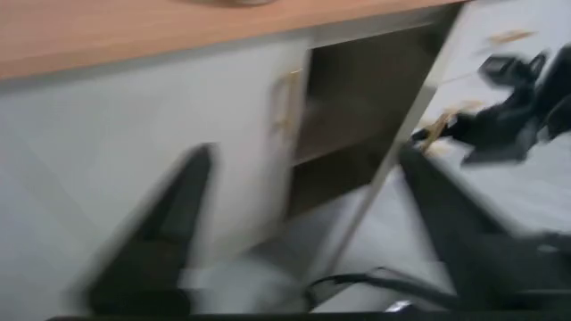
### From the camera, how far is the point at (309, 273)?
96.4 centimeters

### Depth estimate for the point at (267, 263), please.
94.8 centimeters

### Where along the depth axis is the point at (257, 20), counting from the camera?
37.6 centimeters

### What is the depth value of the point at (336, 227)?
107.2 centimeters

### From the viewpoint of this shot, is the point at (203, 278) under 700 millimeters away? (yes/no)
no

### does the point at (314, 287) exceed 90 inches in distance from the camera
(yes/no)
no

